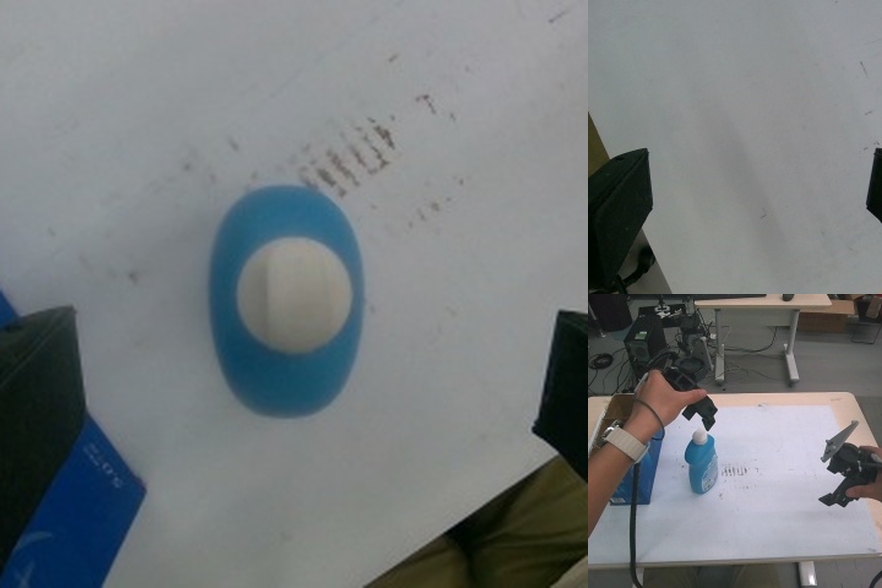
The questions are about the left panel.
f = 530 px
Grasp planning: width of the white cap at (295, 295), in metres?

0.032 metres

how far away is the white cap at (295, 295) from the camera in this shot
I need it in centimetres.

14.5 centimetres

